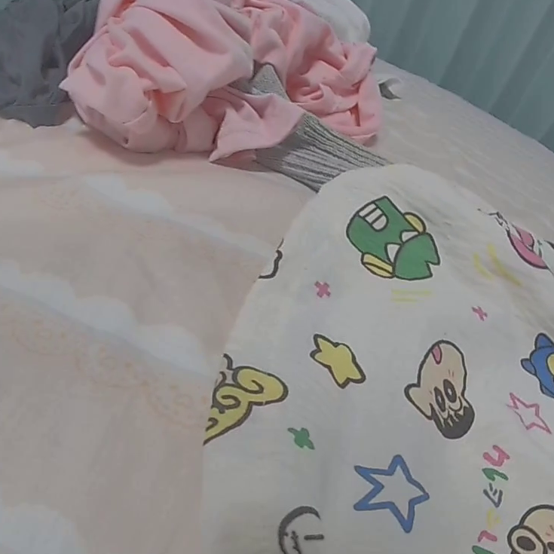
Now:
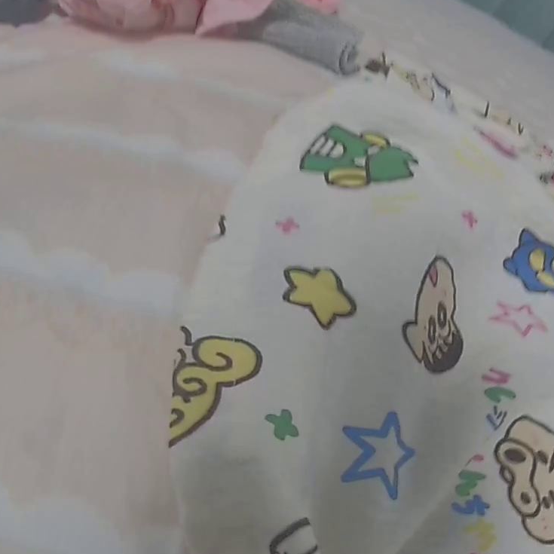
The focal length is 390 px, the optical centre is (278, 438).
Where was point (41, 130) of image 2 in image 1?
out of view
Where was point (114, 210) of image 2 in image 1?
[23, 417]
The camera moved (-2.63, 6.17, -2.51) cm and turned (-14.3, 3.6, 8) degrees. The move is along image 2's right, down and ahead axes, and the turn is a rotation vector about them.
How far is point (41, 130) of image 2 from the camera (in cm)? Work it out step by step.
In image 1: out of view, so can't triangulate
Depth ≈ 12.7 cm
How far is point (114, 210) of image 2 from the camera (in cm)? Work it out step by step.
In image 1: (23, 417)
Lens distortion: too large to triangulate
Depth ≈ 12.2 cm
